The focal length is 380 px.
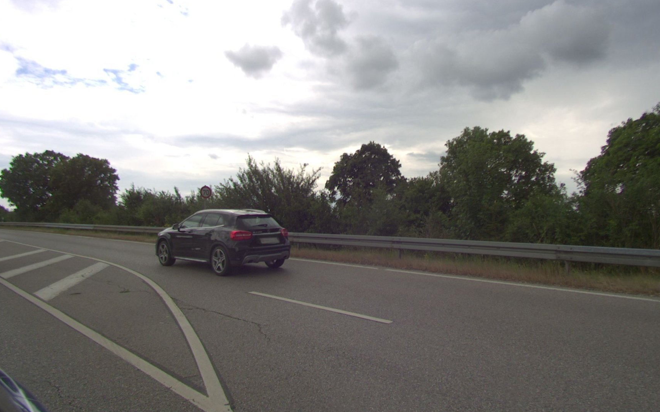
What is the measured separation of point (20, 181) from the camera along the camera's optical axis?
49115 millimetres

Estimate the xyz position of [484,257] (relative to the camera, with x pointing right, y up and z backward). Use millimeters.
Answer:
(4449, -1432, -11022)

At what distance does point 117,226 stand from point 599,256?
24.3 m

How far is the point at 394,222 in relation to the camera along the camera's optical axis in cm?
1344

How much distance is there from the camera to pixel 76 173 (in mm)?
44627

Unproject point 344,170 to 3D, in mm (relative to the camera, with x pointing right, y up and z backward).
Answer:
(1531, 3552, -39611)

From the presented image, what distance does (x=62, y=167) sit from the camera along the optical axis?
44347mm

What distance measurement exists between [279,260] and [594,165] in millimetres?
31025

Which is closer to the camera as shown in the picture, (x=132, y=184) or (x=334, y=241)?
(x=334, y=241)

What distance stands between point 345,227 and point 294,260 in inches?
281

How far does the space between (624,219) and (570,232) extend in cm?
116

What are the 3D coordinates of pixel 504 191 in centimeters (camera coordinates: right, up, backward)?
(496, 39, -1089)

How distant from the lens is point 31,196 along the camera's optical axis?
48115mm

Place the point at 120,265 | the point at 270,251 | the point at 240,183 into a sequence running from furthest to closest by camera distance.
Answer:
1. the point at 240,183
2. the point at 120,265
3. the point at 270,251

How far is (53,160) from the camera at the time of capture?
4956 cm

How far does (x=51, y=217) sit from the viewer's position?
45.1 m

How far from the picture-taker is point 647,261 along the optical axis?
22.9ft

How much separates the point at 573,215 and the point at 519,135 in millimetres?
22972

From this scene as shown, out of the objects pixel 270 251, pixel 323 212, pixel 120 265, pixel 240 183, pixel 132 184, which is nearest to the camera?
pixel 270 251

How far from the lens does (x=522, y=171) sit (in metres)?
29.3

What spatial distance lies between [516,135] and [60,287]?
3121 centimetres

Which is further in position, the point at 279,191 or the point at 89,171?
the point at 89,171
